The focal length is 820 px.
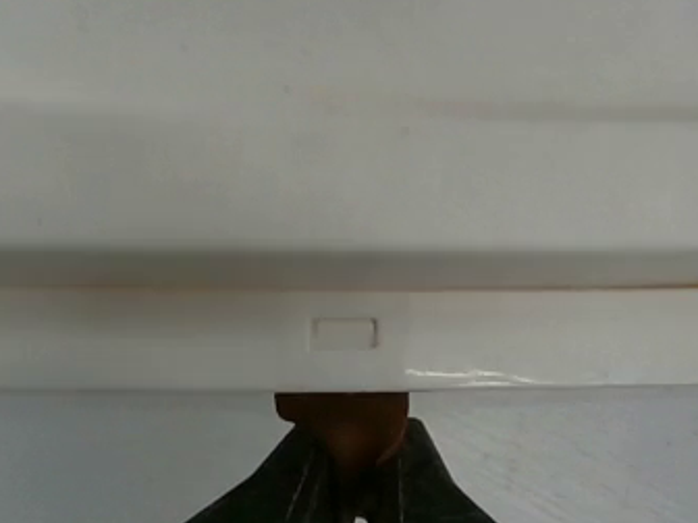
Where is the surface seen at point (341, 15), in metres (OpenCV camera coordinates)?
(-0.001, -0.030, 0.104)

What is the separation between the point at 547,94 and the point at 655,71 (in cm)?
1.5

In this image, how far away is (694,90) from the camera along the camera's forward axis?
10.4cm

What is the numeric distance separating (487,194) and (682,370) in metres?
0.033

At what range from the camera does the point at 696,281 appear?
9.8 centimetres

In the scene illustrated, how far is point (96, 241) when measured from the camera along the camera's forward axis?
0.300 ft

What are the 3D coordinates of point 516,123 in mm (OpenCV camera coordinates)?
(20, -17, 100)

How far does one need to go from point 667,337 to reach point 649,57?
36mm

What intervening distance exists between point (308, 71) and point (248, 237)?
0.022 m

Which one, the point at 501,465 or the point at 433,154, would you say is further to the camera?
the point at 501,465

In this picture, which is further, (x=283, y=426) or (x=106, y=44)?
(x=283, y=426)

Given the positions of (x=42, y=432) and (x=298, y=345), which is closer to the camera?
(x=298, y=345)

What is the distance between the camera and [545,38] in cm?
10.4

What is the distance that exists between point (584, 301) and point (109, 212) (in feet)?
0.185

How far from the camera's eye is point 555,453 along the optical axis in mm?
332

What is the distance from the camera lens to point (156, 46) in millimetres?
101

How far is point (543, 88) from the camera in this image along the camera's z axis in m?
0.103

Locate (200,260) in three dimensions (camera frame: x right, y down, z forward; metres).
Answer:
(-0.017, 0.000, 0.095)

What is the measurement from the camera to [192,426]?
12.78 inches

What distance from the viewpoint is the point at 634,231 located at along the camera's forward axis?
9.4 centimetres
